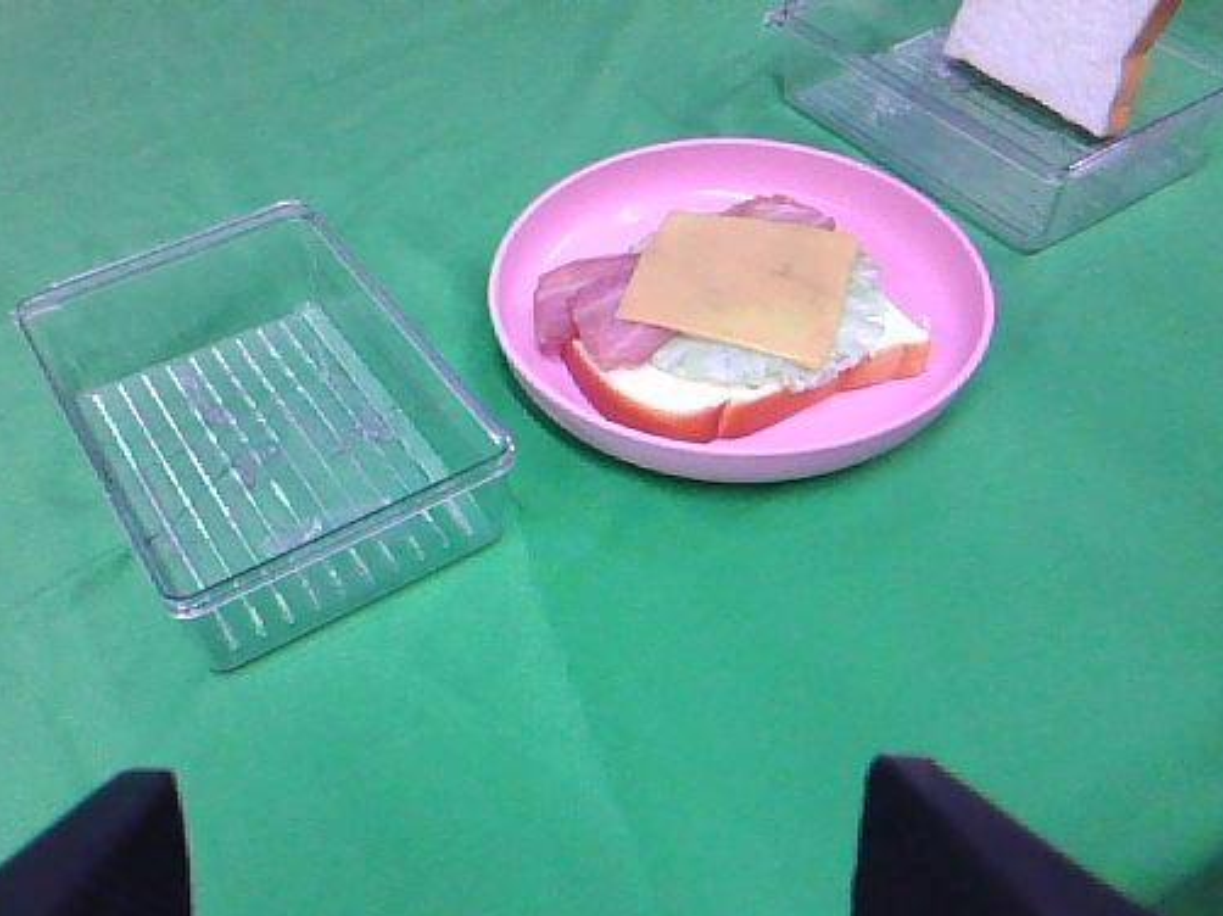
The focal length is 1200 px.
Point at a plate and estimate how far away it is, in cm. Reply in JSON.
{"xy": [610, 205], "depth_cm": 57.3}
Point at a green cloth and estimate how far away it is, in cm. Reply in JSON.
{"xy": [525, 822], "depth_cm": 38.7}
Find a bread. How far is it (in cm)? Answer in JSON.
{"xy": [1075, 54], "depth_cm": 60.9}
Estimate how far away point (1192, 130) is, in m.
0.566
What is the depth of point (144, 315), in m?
0.526
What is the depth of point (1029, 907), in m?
0.088
